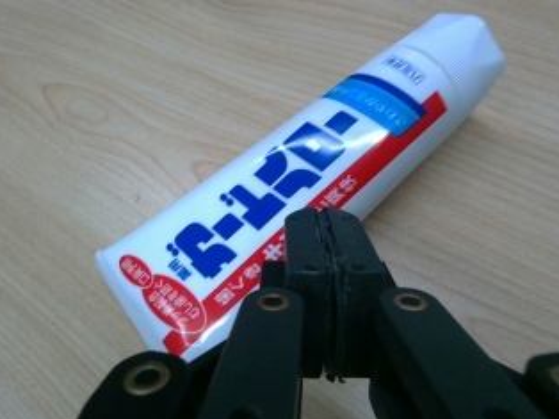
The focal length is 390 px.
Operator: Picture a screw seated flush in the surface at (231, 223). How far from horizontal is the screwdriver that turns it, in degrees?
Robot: 89 deg.
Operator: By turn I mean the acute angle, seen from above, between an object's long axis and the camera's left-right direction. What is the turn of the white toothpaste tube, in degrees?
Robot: 38 deg.
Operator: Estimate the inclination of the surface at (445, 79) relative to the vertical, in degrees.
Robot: 61 deg.
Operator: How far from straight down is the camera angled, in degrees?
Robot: 29 deg.
